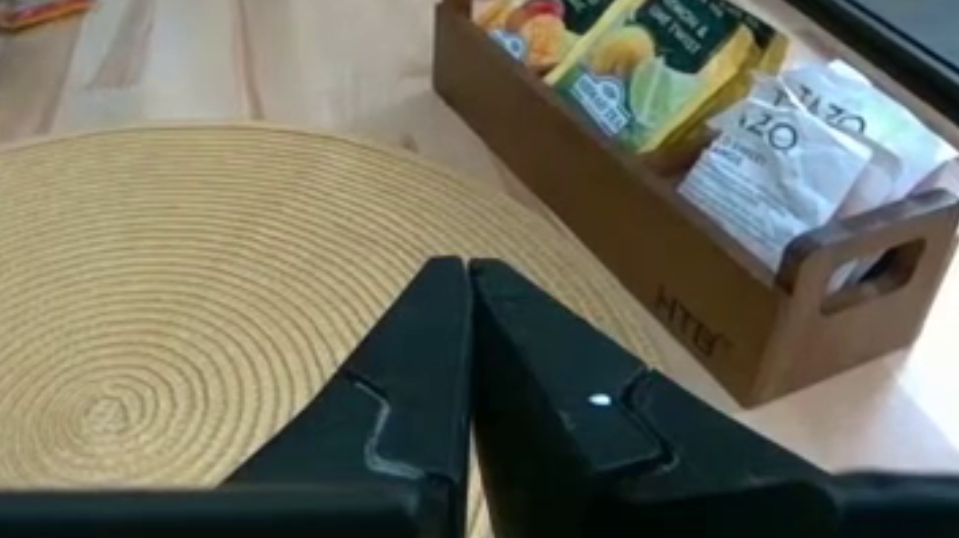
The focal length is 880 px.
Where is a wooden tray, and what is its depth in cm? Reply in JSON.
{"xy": [810, 302], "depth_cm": 27.2}
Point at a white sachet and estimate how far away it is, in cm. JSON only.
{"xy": [789, 158], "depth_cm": 29.4}
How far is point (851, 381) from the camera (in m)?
0.30
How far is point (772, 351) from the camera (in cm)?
28.1
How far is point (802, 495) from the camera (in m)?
0.04
